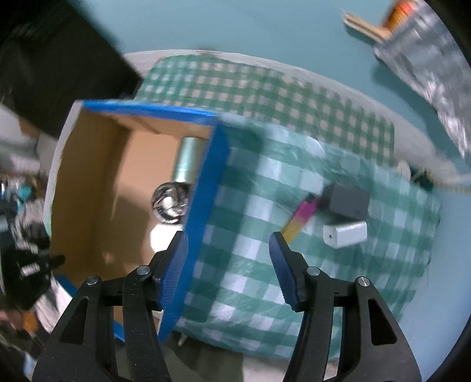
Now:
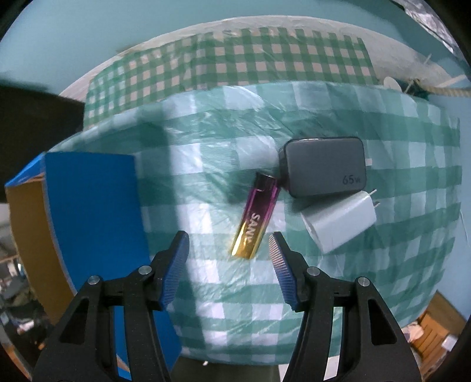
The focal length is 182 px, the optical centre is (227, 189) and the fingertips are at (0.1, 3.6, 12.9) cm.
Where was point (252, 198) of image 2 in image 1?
[301, 207]
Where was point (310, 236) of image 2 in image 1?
[323, 243]
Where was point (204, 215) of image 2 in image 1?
[267, 207]
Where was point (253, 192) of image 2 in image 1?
[303, 204]
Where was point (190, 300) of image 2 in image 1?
[222, 270]
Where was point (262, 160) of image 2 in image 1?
[313, 187]
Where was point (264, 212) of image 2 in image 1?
[305, 218]
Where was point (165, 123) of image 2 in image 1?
[264, 139]
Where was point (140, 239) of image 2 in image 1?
[206, 208]
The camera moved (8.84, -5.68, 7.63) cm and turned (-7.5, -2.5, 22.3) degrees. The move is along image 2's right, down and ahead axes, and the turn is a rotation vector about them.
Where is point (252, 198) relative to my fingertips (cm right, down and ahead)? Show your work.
In image 1: (301, 207)
Lens distortion: too large to triangulate
Depth ≈ 15.5 cm
Right of the camera = (x - centre x) * depth / focal length = (252 - 227) * 15.5 / 182 = 2.1 cm
Down from the camera = (y - centre y) * depth / focal length = (198 - 189) * 15.5 / 182 = 0.8 cm
Offset = (right, down, depth) - fingertips = (2.1, 0.8, 15.5) - (0.1, 3.6, 12.9) = (2.0, -2.8, 2.6) cm
Between the fingers? no
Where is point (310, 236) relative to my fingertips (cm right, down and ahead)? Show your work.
In image 1: (323, 243)
Lens distortion: large, but it mostly cancels out here
With the camera's turn undone = (323, 243) rotated by (7.5, 2.5, -22.3) degrees = (341, 178)
Shift in y = 178 - 236 = -58 px
Pixels from centre = 178 - 189 = -11 px
Depth = (focal length * move down - pixels from centre * move ahead) / shift = (182 * (-5.68) - (-11) * 7.63) / (-58) = (-1033.76 - (-83.93)) / (-58) = -949.83 / (-58) = 16.4 cm
Right of the camera ≈ 8.3 cm
Down from the camera ≈ 4.6 cm
Offset = (right, down, depth) - fingertips = (8.3, 4.6, 16.4) - (0.1, 3.6, 12.9) = (8.2, 1.0, 3.5) cm
Between the fingers? no
